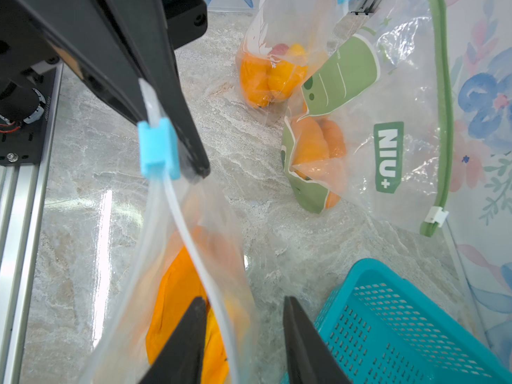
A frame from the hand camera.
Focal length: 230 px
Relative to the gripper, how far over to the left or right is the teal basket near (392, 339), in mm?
237 right
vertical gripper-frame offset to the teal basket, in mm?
313 down
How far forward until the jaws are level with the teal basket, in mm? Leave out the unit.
173
